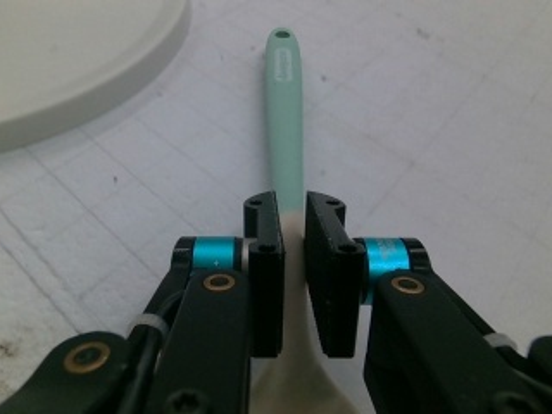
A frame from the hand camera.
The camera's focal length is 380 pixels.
i need the depth for point (366, 259)
81 millimetres

Out of point (219, 43) and the mint-green spatula at pixel (283, 111), which one is the farther away? Write N/A for anything that's not in the picture.
point (219, 43)

Which of point (501, 35) and point (276, 368) is the camera farther from?
point (501, 35)

